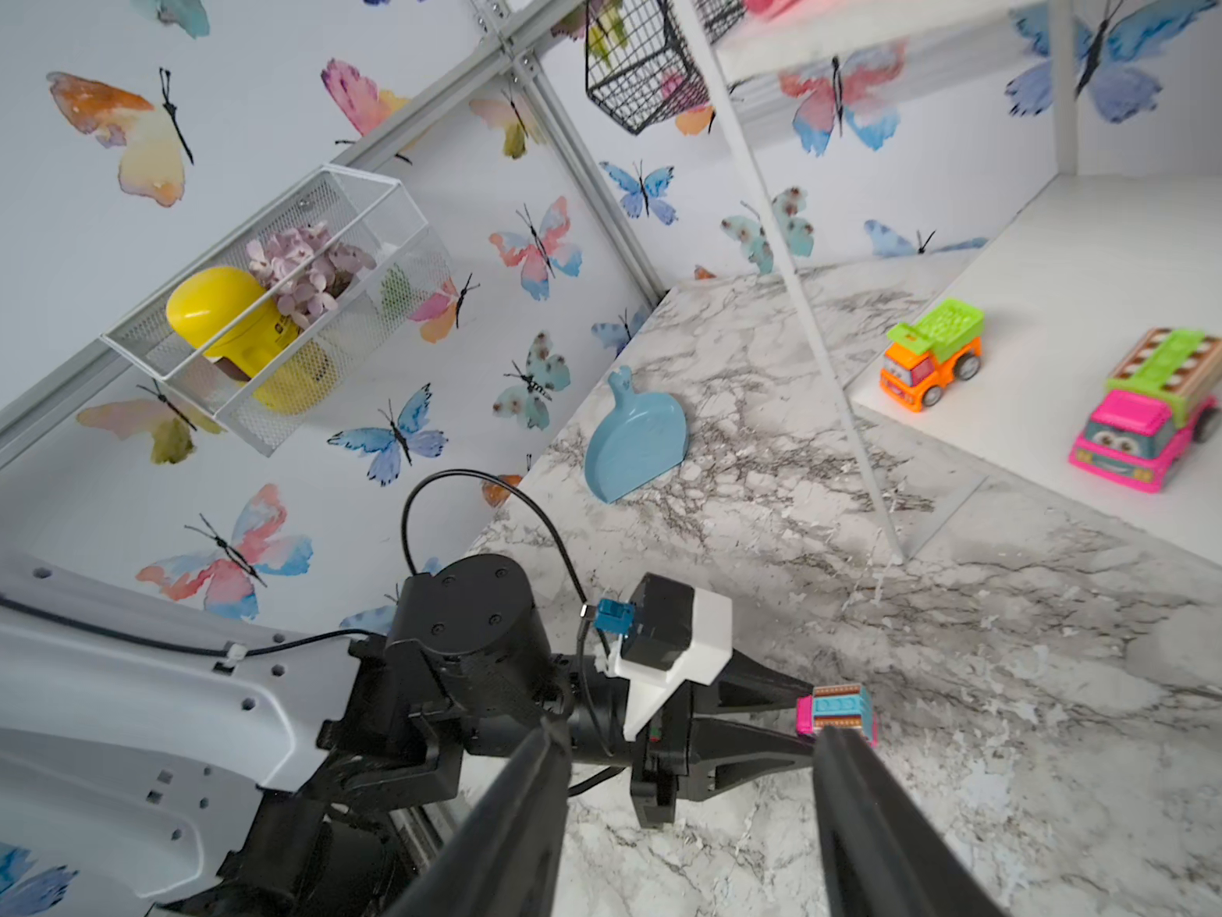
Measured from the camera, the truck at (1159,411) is 18.1 cm away.
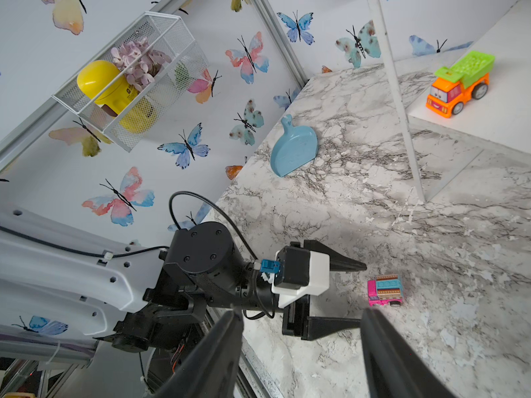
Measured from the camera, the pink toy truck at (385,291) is 28.0 cm away.
